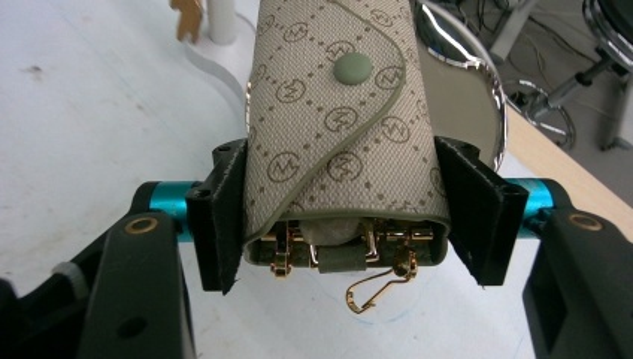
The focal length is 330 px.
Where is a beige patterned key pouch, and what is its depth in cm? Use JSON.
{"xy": [344, 171], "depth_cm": 8.9}
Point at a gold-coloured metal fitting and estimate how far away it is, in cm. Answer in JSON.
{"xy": [405, 264], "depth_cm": 9.2}
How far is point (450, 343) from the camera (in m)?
0.208
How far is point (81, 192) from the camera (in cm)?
19.7
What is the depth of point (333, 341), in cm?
19.3
